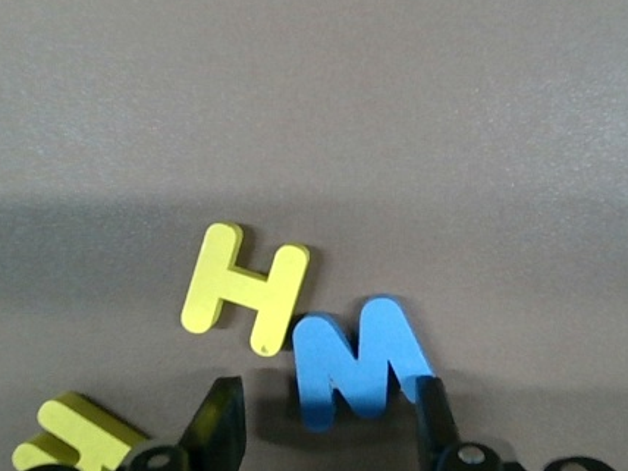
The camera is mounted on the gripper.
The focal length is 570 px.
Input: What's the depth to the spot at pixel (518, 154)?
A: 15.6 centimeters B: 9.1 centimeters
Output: A
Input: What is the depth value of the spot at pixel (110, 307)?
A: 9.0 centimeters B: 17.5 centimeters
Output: B
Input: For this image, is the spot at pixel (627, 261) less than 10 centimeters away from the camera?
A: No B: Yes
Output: A
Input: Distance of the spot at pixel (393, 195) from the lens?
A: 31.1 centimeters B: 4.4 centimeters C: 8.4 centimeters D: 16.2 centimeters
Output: D
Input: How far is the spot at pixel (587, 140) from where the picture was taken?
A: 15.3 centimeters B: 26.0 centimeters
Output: A
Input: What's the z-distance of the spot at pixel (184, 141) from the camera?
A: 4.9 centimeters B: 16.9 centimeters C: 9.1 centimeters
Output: B
